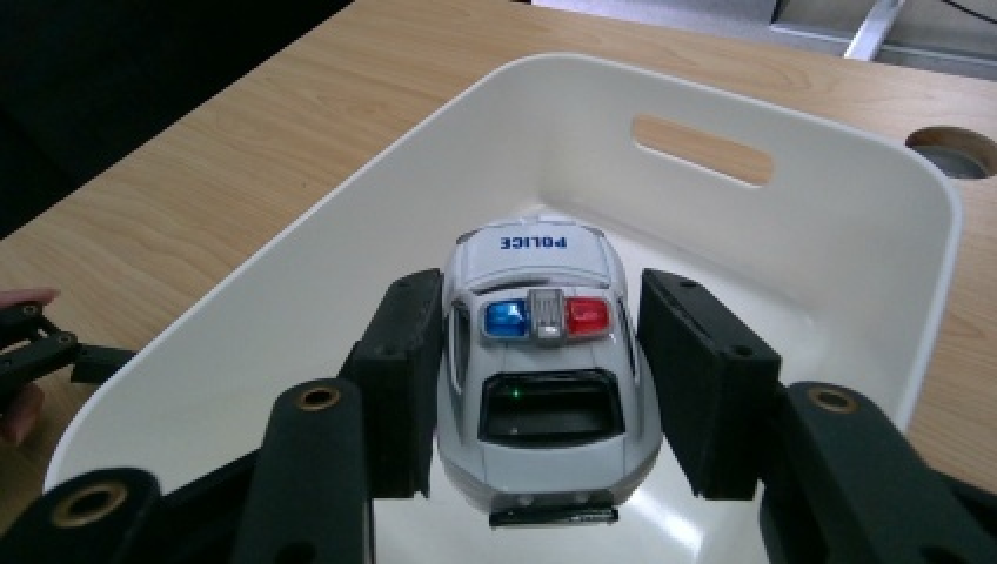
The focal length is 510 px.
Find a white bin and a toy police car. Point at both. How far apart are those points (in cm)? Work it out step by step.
White bin: at (824, 200), depth ≈ 21.8 cm
Toy police car: at (539, 353), depth ≈ 7.9 cm
Offset across the image ≈ 14.2 cm
Depth offset = 21.8 - 7.9 = 13.9 cm
Straight-line distance = sqrt(offset across the image^2 + depth offset^2) = sqrt(14.2^2 + 13.9^2) = 19.9 cm
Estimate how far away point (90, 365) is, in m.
0.247
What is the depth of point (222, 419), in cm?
20.9
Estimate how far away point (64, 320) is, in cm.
31.7
